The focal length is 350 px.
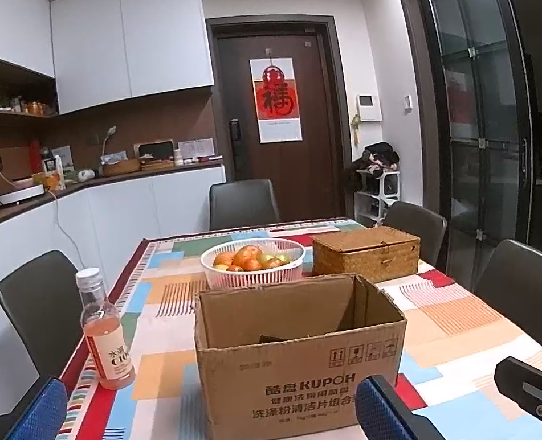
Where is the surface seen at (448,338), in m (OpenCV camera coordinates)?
(0.335, 0.199, 0.561)

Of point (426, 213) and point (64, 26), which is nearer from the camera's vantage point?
point (426, 213)

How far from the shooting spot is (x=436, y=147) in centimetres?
204.4

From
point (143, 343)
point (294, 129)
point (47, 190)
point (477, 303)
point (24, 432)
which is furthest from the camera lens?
point (294, 129)

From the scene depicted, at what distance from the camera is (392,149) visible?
8.164 feet

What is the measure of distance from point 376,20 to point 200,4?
51.39 inches

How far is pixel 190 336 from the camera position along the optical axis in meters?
0.627

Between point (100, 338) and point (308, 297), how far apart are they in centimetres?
31.2

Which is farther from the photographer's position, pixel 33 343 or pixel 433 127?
pixel 433 127

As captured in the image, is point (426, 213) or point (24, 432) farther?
point (426, 213)

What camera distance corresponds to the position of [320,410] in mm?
365

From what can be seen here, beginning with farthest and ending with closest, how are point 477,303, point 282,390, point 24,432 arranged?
point 477,303 > point 282,390 > point 24,432

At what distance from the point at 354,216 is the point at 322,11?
166.8cm

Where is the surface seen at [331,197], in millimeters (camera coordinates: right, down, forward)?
(502, -191, 2882)

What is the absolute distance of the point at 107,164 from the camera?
2.149m

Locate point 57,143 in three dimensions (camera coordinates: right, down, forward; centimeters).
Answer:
(-152.2, -63.0, 219.9)

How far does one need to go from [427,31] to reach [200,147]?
176.2 cm

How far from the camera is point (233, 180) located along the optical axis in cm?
260.9

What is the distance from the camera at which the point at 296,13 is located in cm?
237.2

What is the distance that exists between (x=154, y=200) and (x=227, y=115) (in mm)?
908

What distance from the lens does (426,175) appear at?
2092mm

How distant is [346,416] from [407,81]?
7.505ft

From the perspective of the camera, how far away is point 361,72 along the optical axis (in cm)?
254.0
